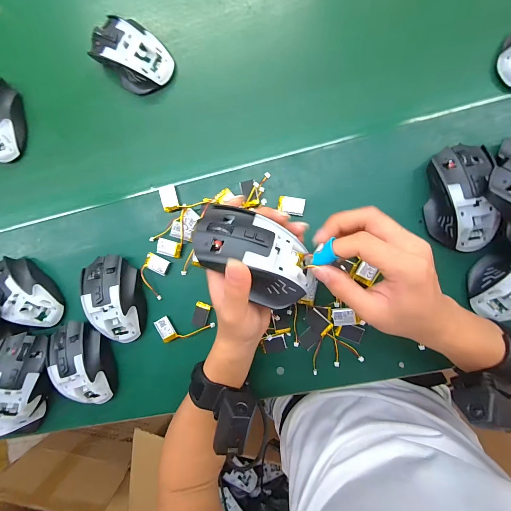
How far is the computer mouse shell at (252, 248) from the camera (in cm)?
23.9
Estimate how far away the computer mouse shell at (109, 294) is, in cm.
36.1
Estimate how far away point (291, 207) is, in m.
0.34
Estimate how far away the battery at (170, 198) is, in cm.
36.1
